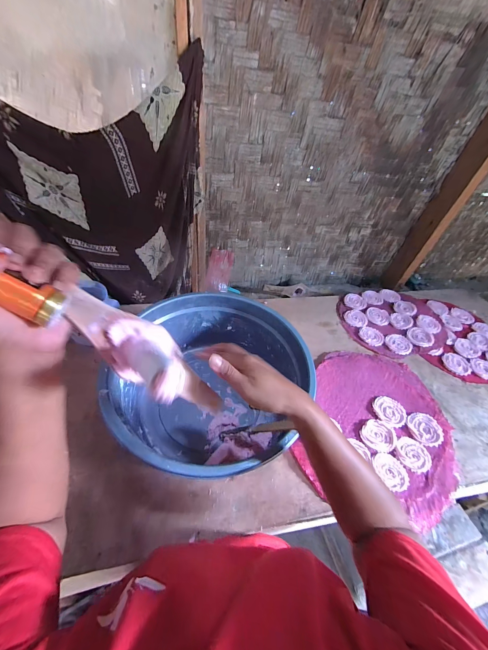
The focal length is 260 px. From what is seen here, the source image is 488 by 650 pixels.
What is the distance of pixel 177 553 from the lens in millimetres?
329

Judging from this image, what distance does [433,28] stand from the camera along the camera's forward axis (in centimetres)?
61.0

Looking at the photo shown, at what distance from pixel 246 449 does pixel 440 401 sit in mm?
564

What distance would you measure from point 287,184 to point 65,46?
1.941 ft

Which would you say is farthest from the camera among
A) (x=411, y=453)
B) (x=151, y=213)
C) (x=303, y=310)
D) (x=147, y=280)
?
(x=303, y=310)

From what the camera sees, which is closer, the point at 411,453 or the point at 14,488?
the point at 14,488

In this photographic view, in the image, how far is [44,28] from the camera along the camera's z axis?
0.493 meters

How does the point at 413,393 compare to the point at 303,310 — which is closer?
the point at 413,393

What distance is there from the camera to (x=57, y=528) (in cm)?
31.1

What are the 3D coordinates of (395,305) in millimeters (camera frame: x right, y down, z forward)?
(553, -73, 969)

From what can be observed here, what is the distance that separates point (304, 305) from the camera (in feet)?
3.155

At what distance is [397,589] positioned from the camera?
0.242 meters

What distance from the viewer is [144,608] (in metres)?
0.231

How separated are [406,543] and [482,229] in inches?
49.71

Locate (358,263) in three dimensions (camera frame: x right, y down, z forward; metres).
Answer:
(0.493, -0.264, 1.138)

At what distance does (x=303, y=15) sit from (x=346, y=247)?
2.211 ft

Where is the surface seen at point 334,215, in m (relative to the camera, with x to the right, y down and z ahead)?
(0.327, -0.396, 0.956)

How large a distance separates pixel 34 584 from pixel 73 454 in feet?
1.138

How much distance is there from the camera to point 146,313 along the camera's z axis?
60.3cm

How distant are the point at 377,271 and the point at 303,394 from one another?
102.4 cm

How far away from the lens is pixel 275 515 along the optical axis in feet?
1.667

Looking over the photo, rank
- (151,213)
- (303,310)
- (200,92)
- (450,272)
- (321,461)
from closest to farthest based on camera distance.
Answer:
(321,461), (200,92), (151,213), (303,310), (450,272)

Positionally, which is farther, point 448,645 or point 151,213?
point 151,213
